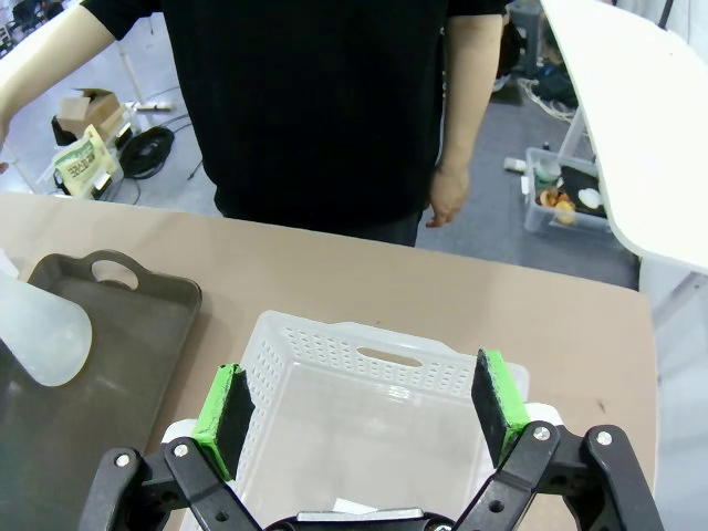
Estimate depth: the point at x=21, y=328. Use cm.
28.5 centimeters
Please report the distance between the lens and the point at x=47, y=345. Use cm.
31.2 centimeters
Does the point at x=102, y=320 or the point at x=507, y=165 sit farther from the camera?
The point at x=507, y=165
